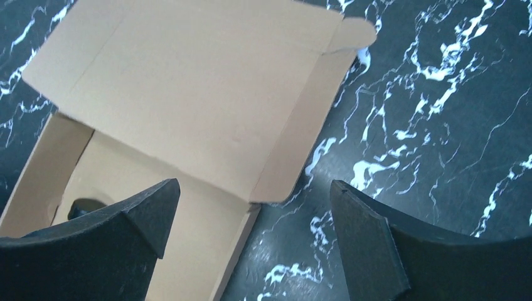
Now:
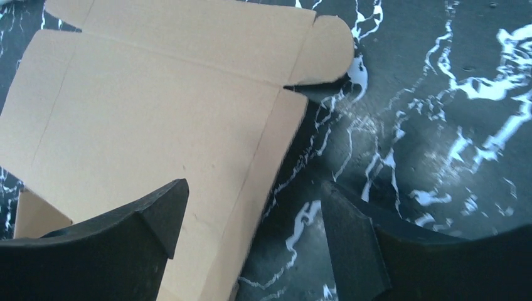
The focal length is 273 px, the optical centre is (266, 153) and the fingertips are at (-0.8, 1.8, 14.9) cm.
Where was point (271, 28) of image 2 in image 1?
[314, 19]
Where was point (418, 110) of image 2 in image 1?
[399, 82]
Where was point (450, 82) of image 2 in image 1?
[417, 68]
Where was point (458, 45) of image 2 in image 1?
[422, 48]
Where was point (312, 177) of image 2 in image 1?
[329, 123]
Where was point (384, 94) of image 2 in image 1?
[380, 71]
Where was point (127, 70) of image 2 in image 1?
[190, 25]
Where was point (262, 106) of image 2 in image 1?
[307, 64]
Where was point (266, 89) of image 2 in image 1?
[310, 54]
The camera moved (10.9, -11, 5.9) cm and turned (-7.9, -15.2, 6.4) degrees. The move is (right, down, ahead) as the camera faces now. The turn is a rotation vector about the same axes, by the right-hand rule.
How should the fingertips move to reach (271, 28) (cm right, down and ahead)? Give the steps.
Same point in image 1: (314, 19)
Lens distortion: small
With the camera's turn undone = (314, 19) rotated by (7.9, 15.2, -6.4) degrees = (381, -56)
Disparity in x = 381 - 271 = 110 px
Pixels from centre = 381 - 266 = 115 px
Depth = (focal length * move right - pixels from centre * move ahead) / disparity = (273 * 10.9 - 115 * 5.9) / 110 = (2975.7 - 678.5) / 110 = 2297.2 / 110 = 20.9 cm
Right of the camera = (x - centre x) * depth / focal length = (271 - 266) * 20.9 / 273 = 0.4 cm
Down from the camera = (y - centre y) * depth / focal length = (28 - 153) * 20.9 / 273 = -9.6 cm
From the fingertips = (right, down, depth) - fingertips = (0.4, -9.6, 20.9) - (-0.8, 1.8, 14.9) = (1.2, -11.4, 6.0) cm
Between the fingers? no
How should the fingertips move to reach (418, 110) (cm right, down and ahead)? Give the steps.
Same point in image 1: (399, 82)
Lens distortion: small
With the camera's turn undone = (399, 82) rotated by (7.9, 15.2, -6.4) degrees = (502, -2)
Disparity in y = -2 - 110 = -112 px
Pixels from centre = -2 - 153 = -155 px
Depth = (focal length * move down - pixels from centre * move ahead) / disparity = (273 * (-11) - (-155) * 5.9) / (-112) = (-3003 - (-914.5)) / (-112) = -2088.5 / (-112) = 18.6 cm
Right of the camera = (x - centre x) * depth / focal length = (418 - 266) * 18.6 / 273 = 10.4 cm
Down from the camera = (y - centre y) * depth / focal length = (110 - 153) * 18.6 / 273 = -2.9 cm
From the fingertips = (right, down, depth) - fingertips = (10.4, -2.9, 18.6) - (-0.8, 1.8, 14.9) = (11.2, -4.7, 3.7) cm
Between the fingers? no
